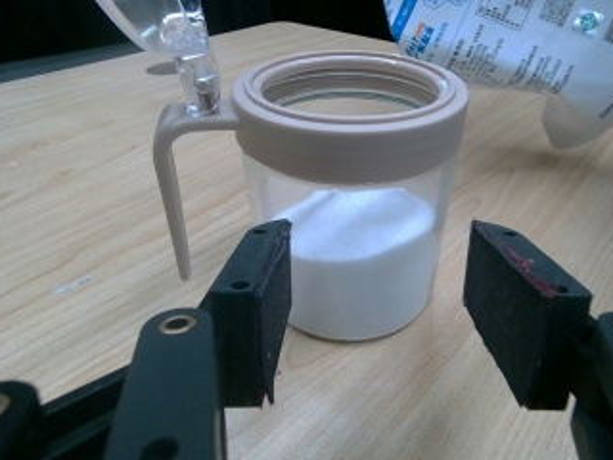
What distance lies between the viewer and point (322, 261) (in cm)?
14.5

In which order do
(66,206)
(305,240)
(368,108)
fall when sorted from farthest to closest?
(66,206) > (368,108) > (305,240)

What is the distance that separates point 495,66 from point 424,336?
0.527ft

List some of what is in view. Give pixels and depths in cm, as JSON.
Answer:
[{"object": "jar", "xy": [351, 202], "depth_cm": 12.8}]

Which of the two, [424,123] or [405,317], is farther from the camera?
[405,317]

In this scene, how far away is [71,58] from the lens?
1461 millimetres

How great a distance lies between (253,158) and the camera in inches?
5.28

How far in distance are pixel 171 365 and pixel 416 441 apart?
4.14 inches

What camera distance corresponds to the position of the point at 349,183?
0.396ft

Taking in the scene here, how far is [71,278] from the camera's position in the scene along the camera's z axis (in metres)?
0.208

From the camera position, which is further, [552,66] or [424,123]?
[552,66]

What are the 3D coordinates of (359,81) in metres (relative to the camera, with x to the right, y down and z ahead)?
(0.021, -0.060, 0.167)

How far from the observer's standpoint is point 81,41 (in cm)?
147.8

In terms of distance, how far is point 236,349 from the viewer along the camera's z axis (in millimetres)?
77

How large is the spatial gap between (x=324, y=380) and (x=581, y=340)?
105mm

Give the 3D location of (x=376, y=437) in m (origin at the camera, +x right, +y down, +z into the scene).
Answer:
(0.024, 0.070, 0.138)

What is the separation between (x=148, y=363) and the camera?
0.064 metres

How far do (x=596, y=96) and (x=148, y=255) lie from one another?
262mm
